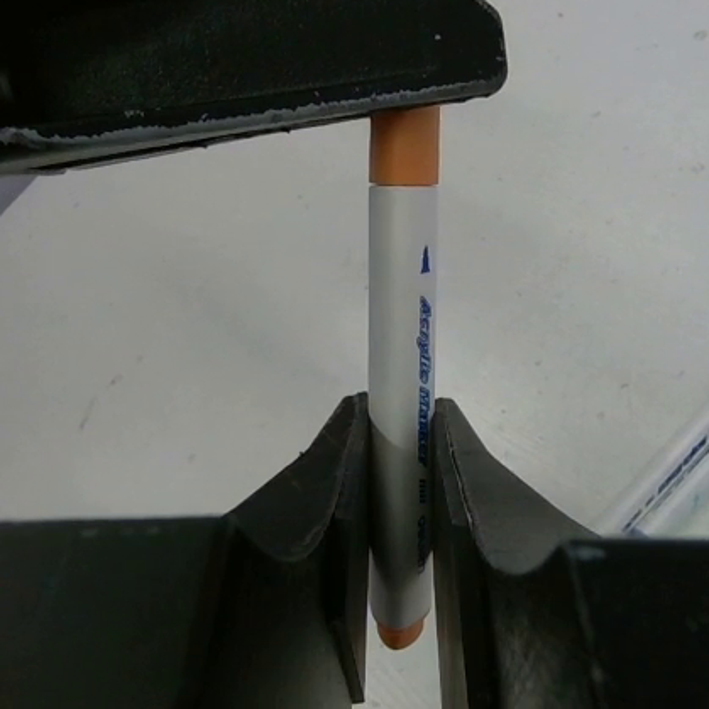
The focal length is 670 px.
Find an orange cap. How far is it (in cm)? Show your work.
Position in the image: (405, 149)
Edges: (371, 146), (439, 146)
Size in the image = 439 − 371 = 68 px
Physical size ≈ 1.1 cm
Distance from the camera = focal length × physical size / size in the image = 670 × 1.1 / 68 = 10.8 cm
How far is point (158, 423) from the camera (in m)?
0.410
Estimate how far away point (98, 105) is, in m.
0.089
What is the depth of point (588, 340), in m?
0.339
